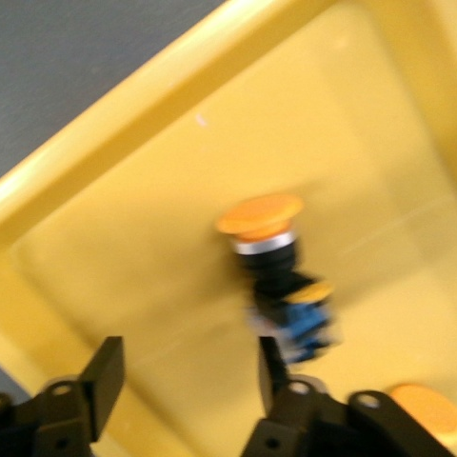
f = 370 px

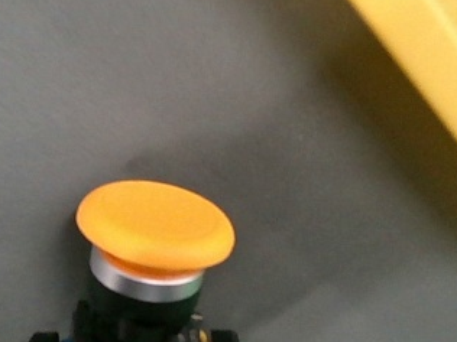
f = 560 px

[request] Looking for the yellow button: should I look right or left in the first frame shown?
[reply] Right.
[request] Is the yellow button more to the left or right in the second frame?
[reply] Left.
